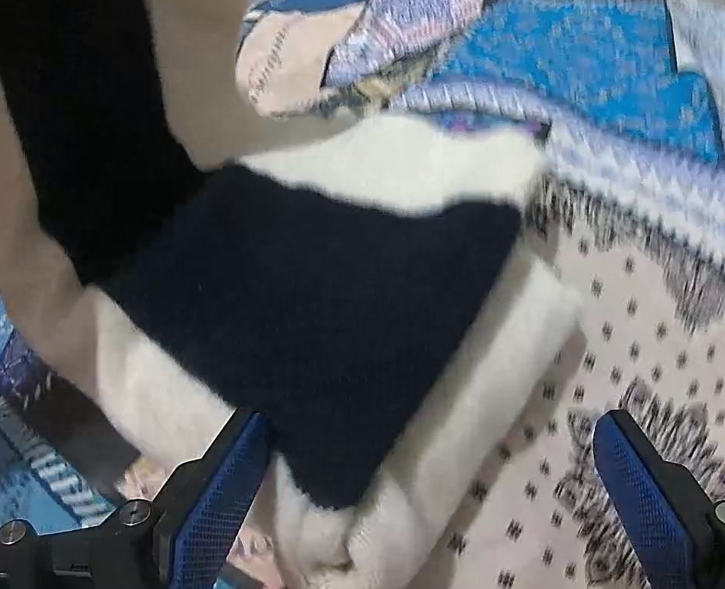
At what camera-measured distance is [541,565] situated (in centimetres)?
14.3

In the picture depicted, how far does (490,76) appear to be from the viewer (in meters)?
0.321

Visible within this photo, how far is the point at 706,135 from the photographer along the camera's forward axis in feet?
0.927

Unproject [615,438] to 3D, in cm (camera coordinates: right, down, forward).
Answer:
(5.6, 3.3, 9.1)

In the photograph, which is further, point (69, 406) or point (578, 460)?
point (69, 406)

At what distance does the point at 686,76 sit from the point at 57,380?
525 mm

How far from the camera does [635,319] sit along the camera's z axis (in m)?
0.204

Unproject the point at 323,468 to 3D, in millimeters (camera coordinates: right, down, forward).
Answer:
(-11, 44, 114)

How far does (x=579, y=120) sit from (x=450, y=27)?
0.889 feet

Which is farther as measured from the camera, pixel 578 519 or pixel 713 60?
pixel 713 60

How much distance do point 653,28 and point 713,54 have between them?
7.8 cm

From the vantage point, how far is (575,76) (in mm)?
349

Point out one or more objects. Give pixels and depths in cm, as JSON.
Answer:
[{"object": "patchwork bedspread", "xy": [674, 340], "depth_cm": 19.9}]

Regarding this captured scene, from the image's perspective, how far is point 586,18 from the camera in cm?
40.6

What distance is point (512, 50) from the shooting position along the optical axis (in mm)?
397

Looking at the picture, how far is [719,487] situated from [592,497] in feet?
0.246

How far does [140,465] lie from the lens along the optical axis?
0.575 ft

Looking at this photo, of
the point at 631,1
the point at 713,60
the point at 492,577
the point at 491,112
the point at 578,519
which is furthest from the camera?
the point at 631,1
